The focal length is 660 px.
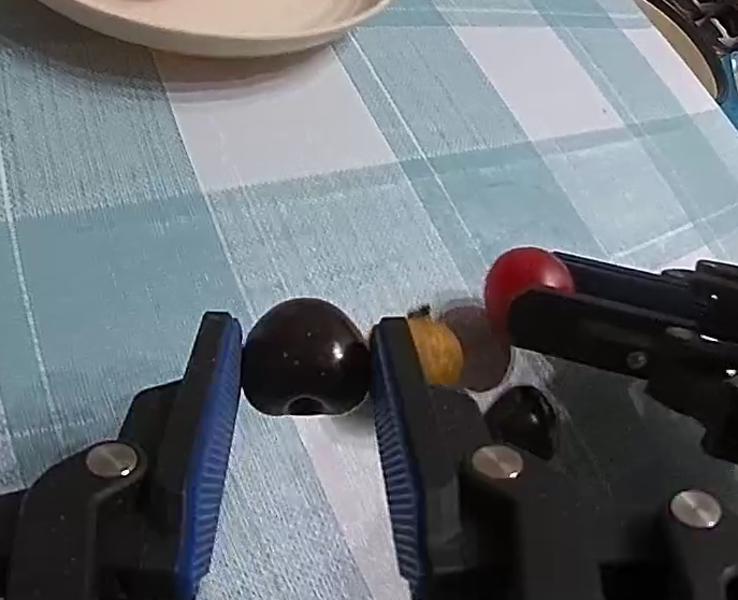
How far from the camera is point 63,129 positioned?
0.196 m

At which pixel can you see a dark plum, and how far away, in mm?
(304, 372), 114 mm

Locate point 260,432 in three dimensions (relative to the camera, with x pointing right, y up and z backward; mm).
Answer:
(-29, -37, -179)

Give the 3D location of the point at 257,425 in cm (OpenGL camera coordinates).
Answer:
(-3.0, -3.5, -18.0)

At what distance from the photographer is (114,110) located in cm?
20.8

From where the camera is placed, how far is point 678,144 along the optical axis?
34.7 centimetres

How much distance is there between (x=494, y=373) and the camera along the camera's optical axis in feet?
0.702

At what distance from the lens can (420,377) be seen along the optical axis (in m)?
0.104

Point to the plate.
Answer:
[323,5]

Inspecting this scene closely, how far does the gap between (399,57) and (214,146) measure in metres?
0.107

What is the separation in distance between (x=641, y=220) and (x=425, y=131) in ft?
0.384

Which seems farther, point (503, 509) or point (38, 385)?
point (38, 385)

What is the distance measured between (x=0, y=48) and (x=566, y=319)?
0.210 meters

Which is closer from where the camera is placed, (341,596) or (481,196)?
(341,596)

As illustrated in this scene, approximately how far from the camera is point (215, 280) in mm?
195

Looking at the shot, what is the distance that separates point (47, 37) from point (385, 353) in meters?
0.187

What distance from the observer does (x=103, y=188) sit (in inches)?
7.60

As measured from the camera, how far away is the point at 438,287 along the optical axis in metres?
0.228

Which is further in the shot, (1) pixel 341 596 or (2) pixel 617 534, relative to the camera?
(1) pixel 341 596
